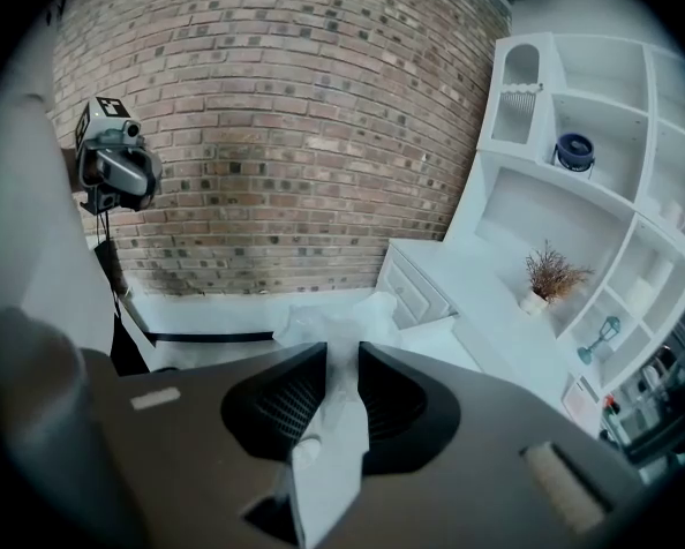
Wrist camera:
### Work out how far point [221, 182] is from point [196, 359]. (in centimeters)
Roughly 101.7cm

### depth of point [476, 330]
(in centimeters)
Roughly 39.7cm

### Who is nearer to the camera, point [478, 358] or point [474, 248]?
Point [478, 358]

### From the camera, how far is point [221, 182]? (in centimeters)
Roughly 52.6cm

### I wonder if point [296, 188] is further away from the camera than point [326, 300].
No

